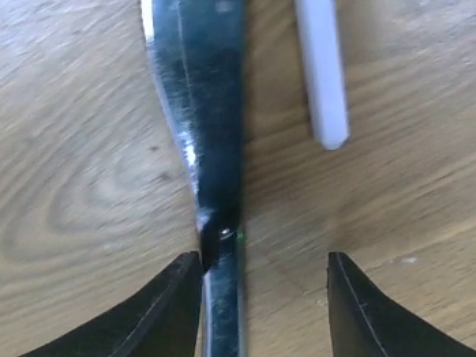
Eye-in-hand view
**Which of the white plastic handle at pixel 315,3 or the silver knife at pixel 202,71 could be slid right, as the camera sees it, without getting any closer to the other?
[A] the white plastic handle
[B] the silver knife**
[A]

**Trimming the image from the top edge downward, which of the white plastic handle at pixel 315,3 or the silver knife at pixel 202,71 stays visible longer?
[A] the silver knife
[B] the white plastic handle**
[A]

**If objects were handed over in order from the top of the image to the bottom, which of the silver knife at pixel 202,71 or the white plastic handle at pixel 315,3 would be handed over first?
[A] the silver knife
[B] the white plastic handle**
[B]

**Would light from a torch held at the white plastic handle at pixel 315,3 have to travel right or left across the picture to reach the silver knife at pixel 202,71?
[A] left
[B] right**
[A]

